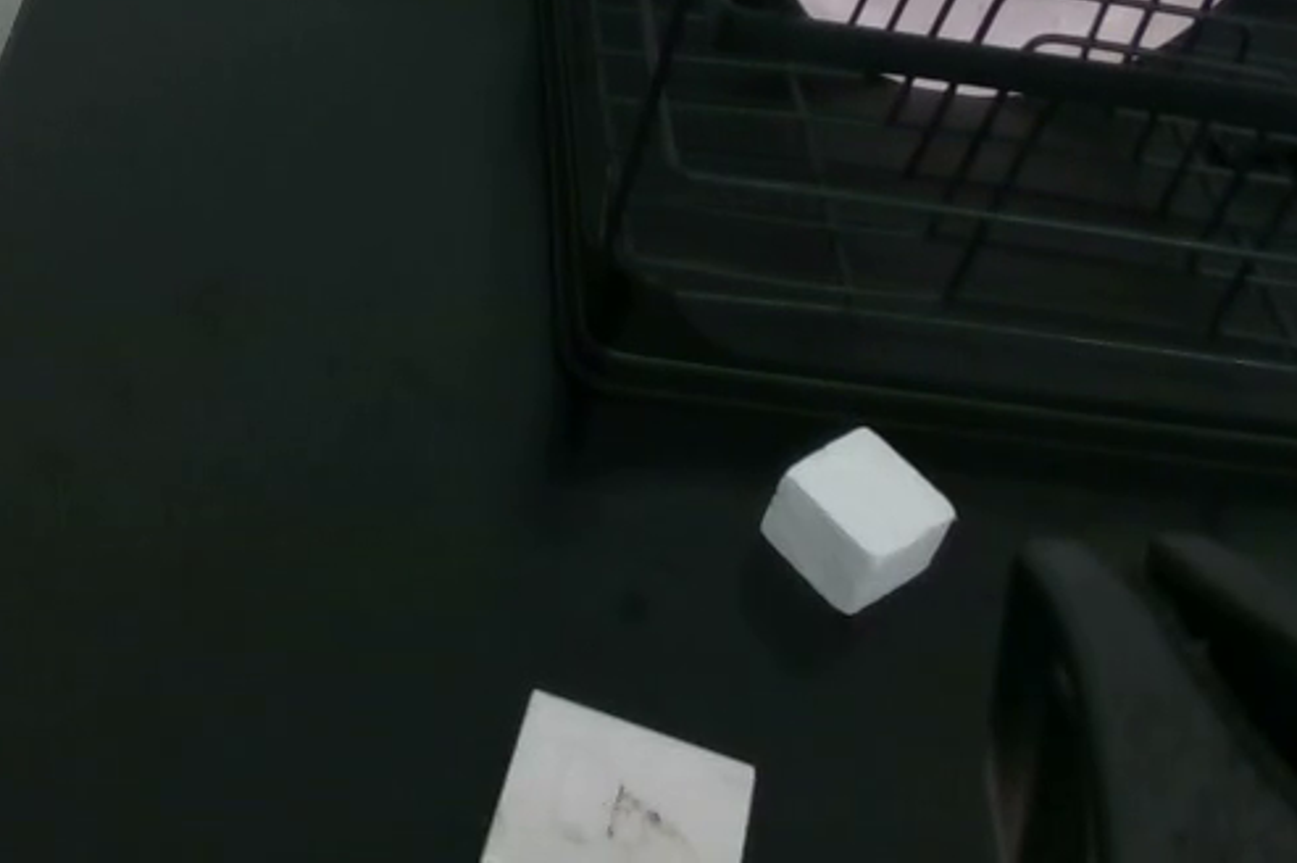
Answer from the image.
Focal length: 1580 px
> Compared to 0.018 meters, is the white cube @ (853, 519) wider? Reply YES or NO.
YES
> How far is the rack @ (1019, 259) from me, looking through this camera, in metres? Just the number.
0.558
